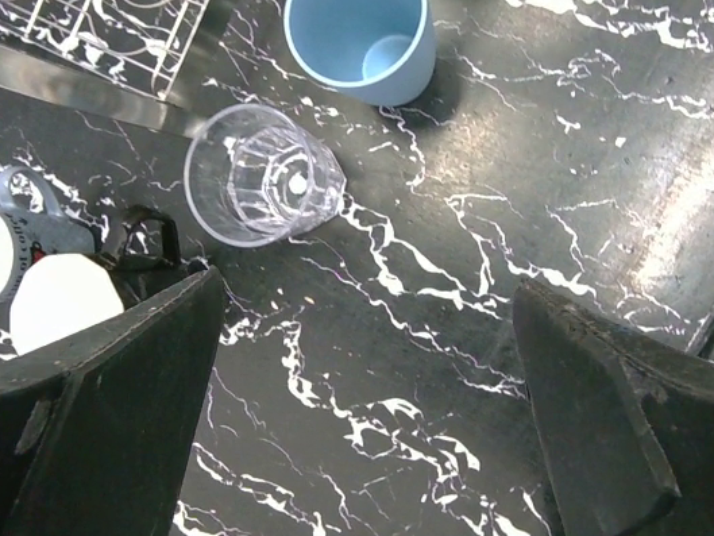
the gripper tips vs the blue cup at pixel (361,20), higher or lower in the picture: lower
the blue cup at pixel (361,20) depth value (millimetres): 347
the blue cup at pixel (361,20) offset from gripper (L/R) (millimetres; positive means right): -6
